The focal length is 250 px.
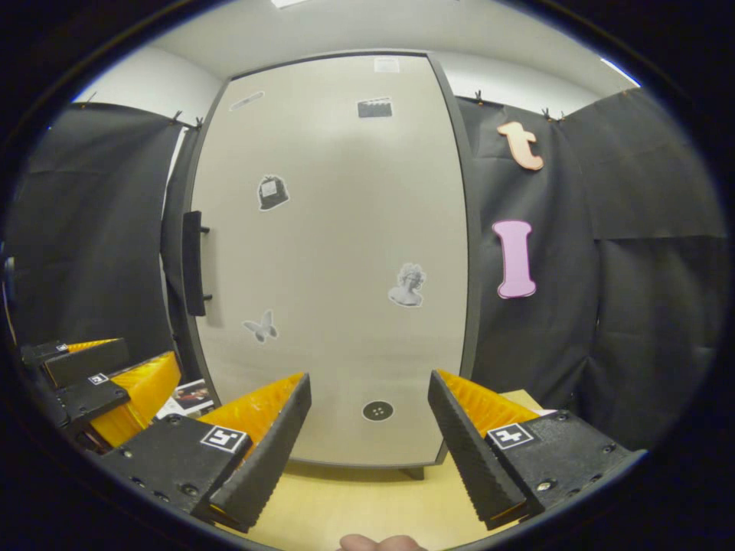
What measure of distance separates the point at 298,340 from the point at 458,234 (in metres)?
0.233

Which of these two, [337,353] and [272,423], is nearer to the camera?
[272,423]

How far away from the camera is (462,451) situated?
0.073m

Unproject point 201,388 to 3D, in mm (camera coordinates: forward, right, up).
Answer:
(537, -497, -382)

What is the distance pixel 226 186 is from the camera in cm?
27.3

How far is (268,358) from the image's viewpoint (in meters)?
0.285

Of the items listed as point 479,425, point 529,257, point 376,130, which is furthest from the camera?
point 529,257

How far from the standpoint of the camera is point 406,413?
277mm

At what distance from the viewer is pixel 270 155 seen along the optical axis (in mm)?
266

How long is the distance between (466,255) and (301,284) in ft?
0.623

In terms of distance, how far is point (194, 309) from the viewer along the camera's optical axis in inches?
9.62

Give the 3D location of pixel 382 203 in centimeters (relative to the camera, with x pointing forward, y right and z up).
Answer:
(26.0, 1.7, 9.0)

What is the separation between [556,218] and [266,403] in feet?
3.716

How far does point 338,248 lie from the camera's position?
26.7 cm

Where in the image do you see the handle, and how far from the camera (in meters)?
(193, 264), 0.244 meters

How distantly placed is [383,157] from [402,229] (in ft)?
0.336

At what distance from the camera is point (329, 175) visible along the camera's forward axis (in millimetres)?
262

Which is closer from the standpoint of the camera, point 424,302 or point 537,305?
point 424,302
